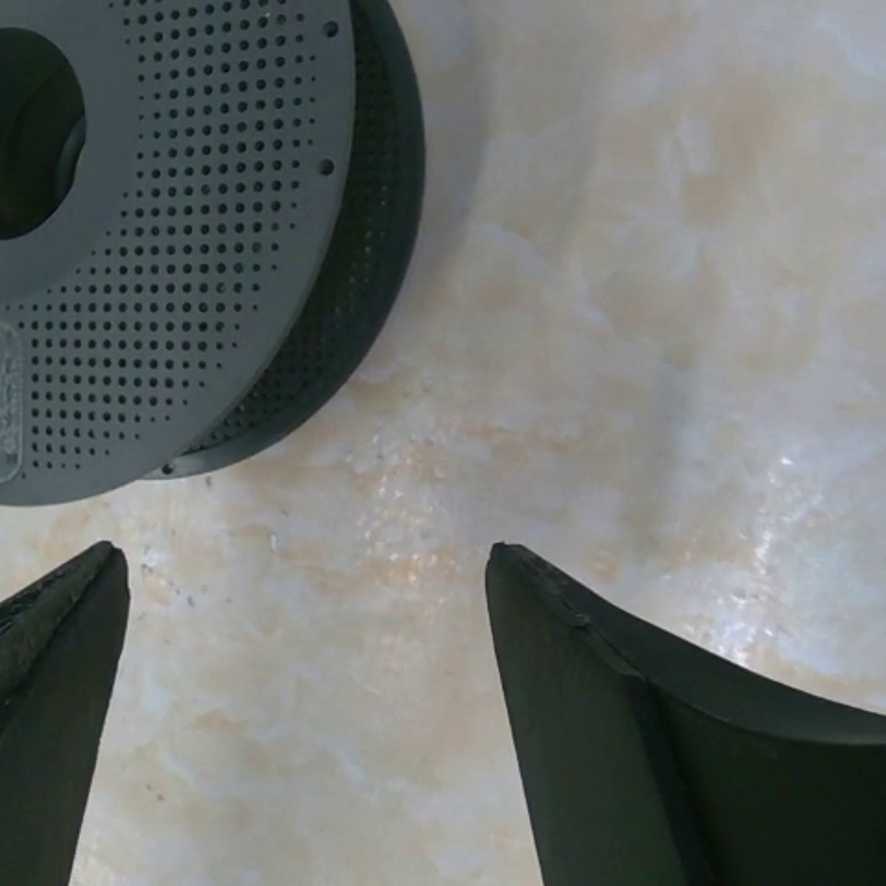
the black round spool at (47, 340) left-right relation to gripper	Left
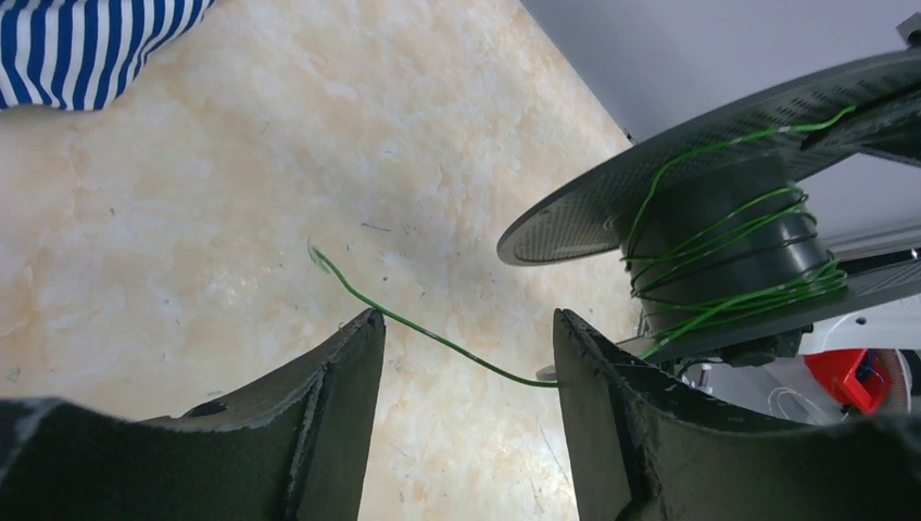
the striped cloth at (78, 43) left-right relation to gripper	Left
